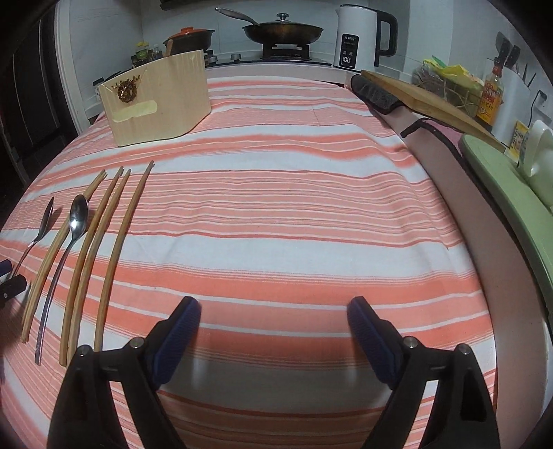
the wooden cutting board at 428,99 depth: 0.196 m
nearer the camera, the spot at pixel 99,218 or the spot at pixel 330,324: the spot at pixel 330,324
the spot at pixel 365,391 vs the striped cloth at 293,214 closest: the spot at pixel 365,391
